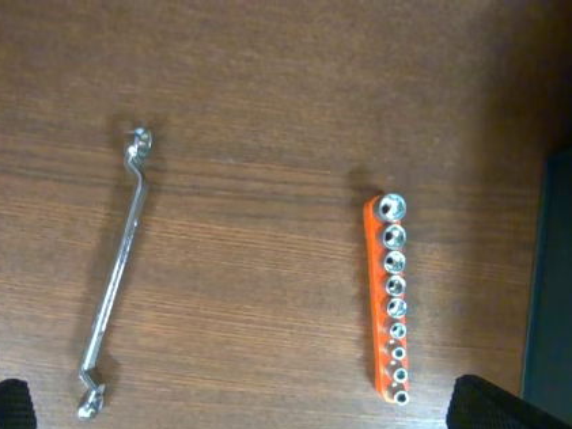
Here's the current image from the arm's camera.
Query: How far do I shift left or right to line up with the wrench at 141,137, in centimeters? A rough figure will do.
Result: 6 centimeters to the left.
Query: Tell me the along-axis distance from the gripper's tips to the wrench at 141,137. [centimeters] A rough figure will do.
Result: 18 centimeters.
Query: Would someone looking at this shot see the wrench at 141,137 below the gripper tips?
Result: No.
